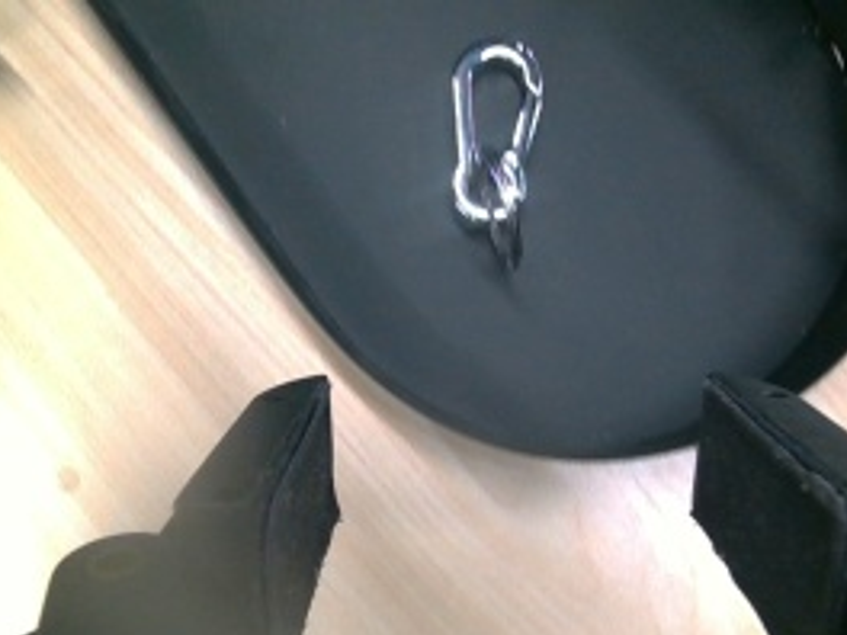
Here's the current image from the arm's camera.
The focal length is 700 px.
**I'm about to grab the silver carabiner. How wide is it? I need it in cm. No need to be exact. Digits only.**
2

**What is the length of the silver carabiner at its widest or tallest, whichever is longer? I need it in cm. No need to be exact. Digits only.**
6

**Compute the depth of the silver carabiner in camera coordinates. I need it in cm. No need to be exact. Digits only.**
18

